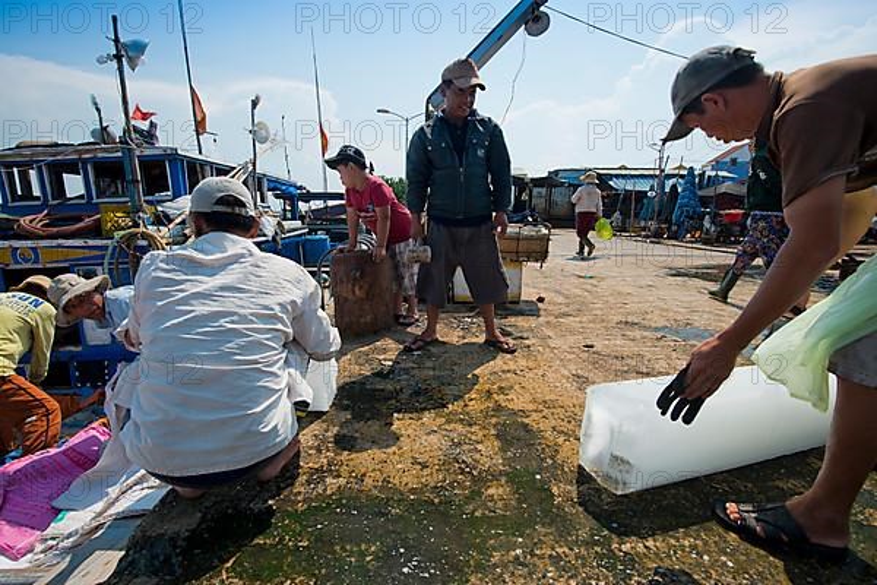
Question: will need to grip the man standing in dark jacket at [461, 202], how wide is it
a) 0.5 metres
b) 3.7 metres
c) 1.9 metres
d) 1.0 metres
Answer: a

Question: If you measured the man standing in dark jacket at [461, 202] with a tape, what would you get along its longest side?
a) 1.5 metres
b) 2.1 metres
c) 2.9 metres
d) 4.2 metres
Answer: a

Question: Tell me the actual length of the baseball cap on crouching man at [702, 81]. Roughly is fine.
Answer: 0.3 metres.

